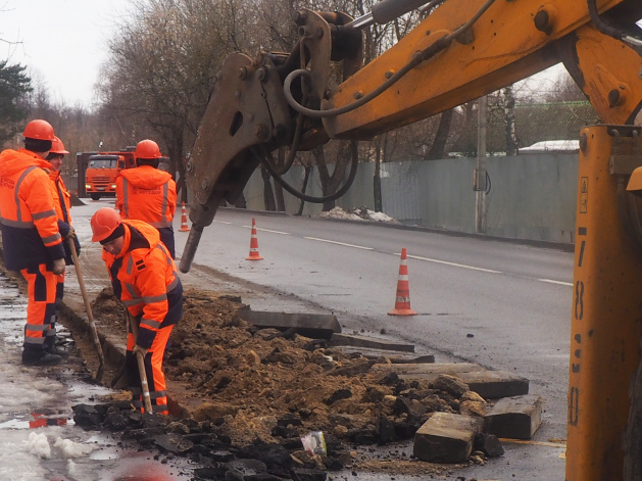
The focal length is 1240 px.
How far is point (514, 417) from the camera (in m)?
7.801
